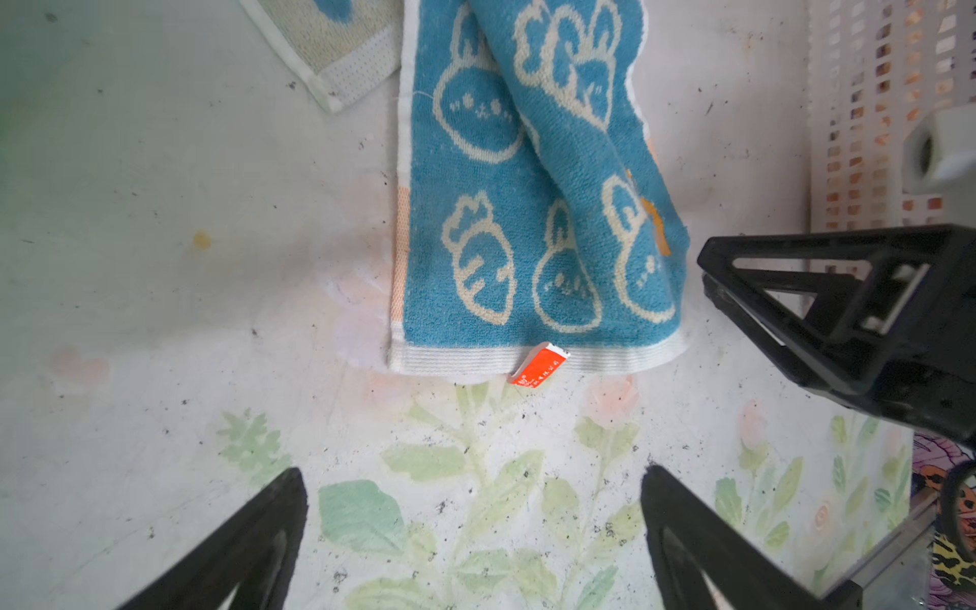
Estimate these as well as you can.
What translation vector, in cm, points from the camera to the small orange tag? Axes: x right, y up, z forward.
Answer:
3.7, -3.0, 17.7
